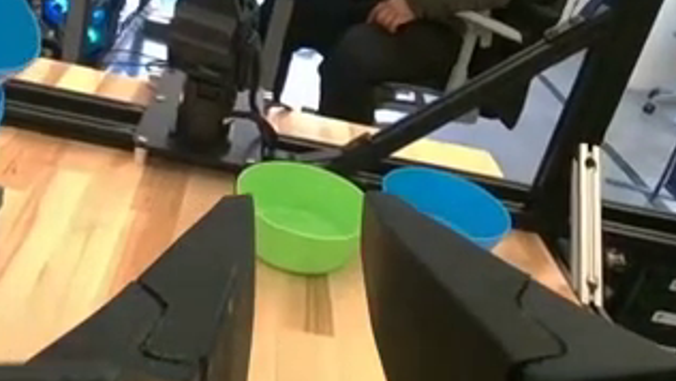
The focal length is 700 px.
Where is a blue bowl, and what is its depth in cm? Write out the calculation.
Pixel: (439, 193)
Opposite edges: (396, 169), (506, 230)
Span in pixels = √((506 − 396)² + (230 − 169)²) = 126 px
Physical span ≈ 11.3 cm
Depth = focal length × physical span / span in pixels = 700 × 11.3 / 126 = 62.8 cm
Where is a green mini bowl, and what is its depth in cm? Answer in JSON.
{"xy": [311, 204], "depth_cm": 63.2}
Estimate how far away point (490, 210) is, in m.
0.639
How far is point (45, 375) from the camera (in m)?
0.036
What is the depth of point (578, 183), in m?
0.657
